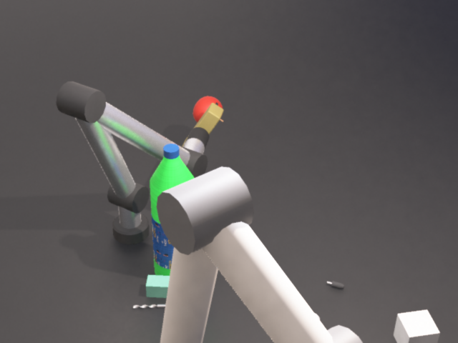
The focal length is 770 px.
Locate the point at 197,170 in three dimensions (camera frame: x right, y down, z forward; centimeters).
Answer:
(-6.7, -0.2, 167.1)

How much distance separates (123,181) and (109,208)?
23.3 centimetres

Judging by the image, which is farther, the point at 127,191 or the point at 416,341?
the point at 127,191

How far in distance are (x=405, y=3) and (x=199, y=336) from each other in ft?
6.831

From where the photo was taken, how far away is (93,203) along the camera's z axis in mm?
1826

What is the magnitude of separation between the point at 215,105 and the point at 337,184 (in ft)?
1.210

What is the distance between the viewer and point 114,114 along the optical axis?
146.4 centimetres

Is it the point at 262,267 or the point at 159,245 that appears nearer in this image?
the point at 262,267

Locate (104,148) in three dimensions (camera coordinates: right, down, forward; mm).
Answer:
(-242, -45, 1505)

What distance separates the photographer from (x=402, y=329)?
57.12 inches

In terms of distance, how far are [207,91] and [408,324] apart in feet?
3.467

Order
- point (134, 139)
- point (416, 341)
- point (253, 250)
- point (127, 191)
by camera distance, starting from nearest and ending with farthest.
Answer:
1. point (253, 250)
2. point (416, 341)
3. point (134, 139)
4. point (127, 191)

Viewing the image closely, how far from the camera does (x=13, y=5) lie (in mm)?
2751

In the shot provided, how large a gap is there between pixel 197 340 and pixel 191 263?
0.574ft

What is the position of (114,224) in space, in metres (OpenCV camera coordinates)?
(-0.253, 0.116, 1.710)

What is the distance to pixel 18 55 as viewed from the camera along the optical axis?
2437 mm

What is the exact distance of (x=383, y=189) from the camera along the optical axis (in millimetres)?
1889

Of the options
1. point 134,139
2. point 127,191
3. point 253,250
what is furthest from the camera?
point 127,191

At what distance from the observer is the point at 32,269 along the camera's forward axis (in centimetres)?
163.9

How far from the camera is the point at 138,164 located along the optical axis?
6.426 ft

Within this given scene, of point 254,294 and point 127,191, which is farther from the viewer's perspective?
point 127,191

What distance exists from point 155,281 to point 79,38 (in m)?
1.224

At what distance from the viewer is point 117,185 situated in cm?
160.3
